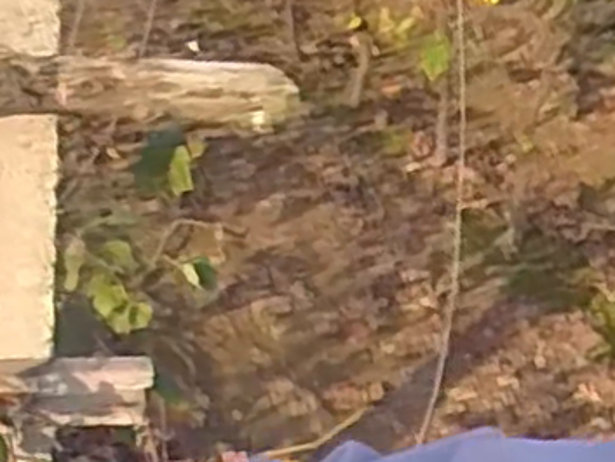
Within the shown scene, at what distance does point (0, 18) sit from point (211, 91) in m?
0.239

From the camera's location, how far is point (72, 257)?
132.3 centimetres

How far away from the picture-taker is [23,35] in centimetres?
117.9

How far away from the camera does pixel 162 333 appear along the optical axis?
2.913m

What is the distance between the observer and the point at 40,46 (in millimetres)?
1196

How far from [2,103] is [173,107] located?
189 mm

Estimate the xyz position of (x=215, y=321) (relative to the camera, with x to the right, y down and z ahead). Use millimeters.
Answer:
(-244, 239, 2971)

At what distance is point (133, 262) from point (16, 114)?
0.758ft

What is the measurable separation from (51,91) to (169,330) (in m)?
1.796

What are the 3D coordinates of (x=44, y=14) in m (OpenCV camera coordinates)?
(-0.274, -0.224, 1.189)

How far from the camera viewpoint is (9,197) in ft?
4.202

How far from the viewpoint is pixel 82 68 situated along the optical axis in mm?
1179

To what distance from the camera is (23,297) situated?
1.355 m

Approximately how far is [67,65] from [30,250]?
26.4 cm

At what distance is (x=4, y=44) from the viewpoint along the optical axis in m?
1.186

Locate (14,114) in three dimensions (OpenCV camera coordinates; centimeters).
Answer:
(-30.4, -12.1, 117.9)

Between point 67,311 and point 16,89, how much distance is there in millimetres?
476

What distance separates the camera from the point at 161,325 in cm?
291.7
